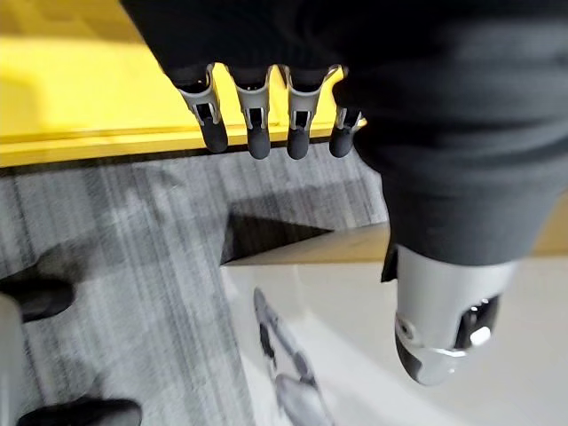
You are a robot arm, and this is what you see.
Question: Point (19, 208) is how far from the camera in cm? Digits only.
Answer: 46.5

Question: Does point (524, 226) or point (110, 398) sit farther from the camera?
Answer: point (110, 398)

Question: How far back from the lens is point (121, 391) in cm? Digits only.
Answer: 50.2

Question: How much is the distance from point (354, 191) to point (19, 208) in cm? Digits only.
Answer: 79.4

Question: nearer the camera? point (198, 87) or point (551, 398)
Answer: point (198, 87)

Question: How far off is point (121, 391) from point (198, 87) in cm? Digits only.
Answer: 61.9

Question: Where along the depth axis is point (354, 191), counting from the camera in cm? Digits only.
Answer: 87.0

